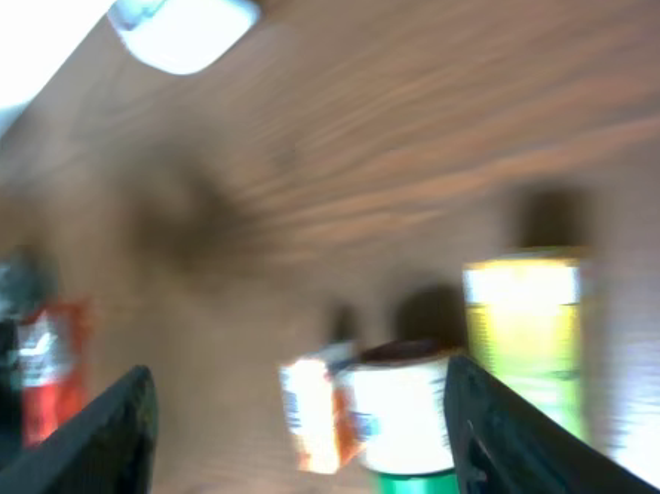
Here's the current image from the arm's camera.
the package at (313, 384) distance along gripper axis: 0.173 m.
the package at (313, 384) horizontal side vs hand: Right.
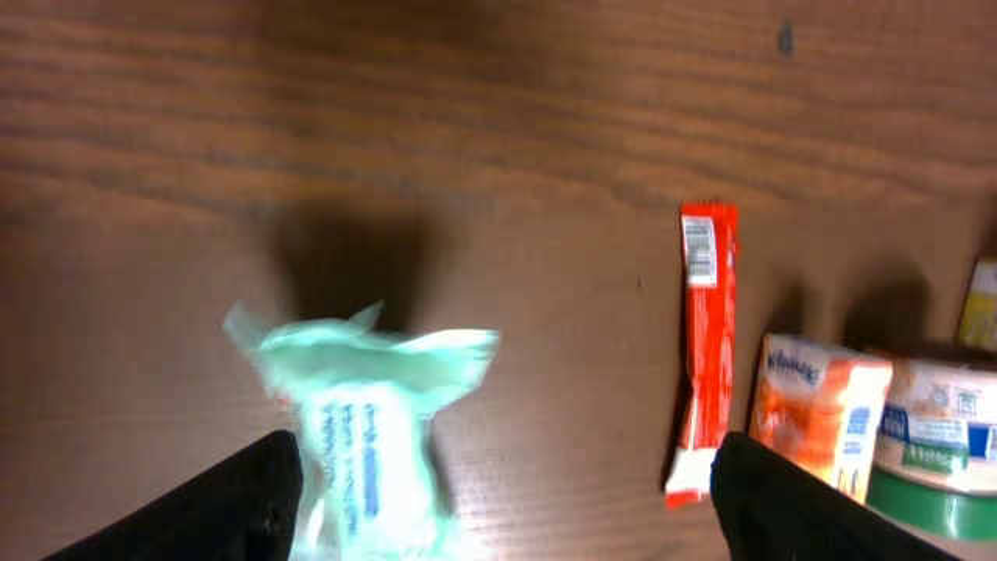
the wipes pack at (365, 382) distance along gripper axis: 0.038 m.
the red snack packet at (708, 218) horizontal side vs hand: Right.
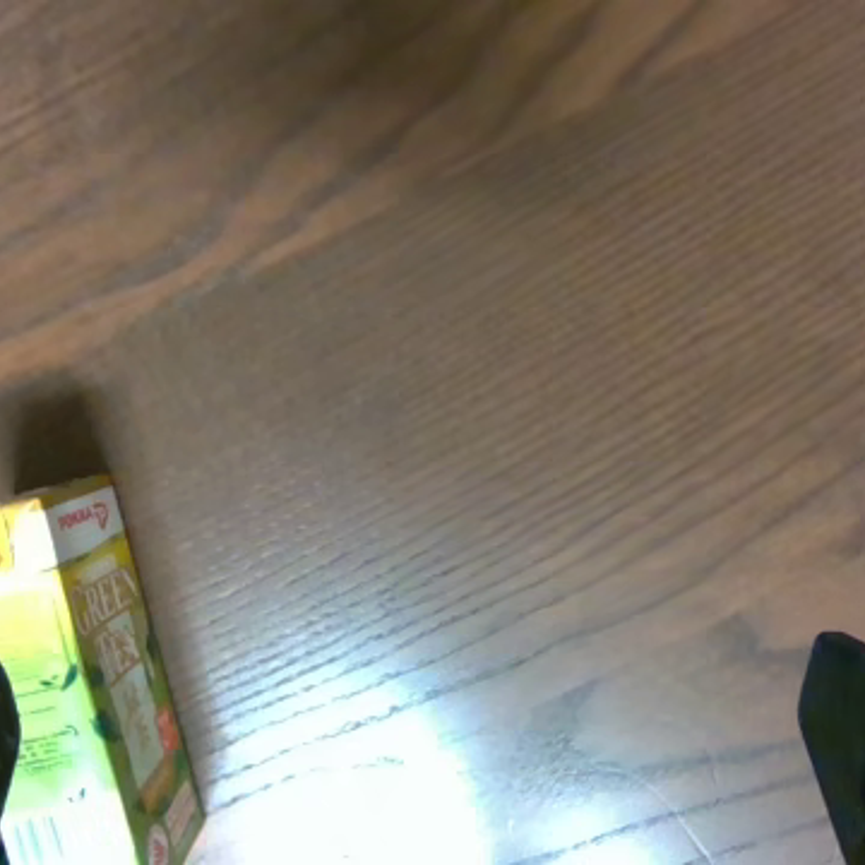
the carton at (27, 561) distance along gripper axis: 0.113 m.
the carton at (27, 561) horizontal side vs hand: Left.
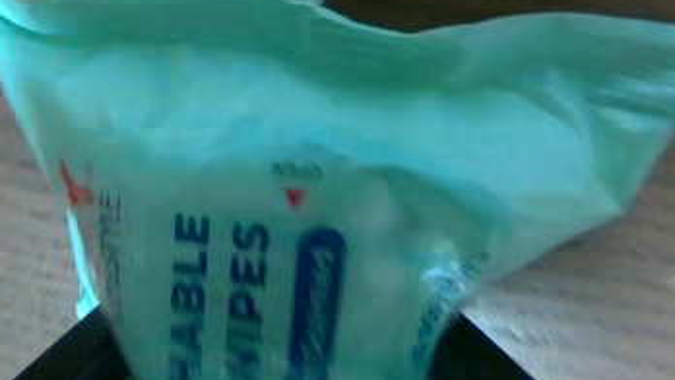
the wipes pack at (404, 132) horizontal side vs hand: Right.
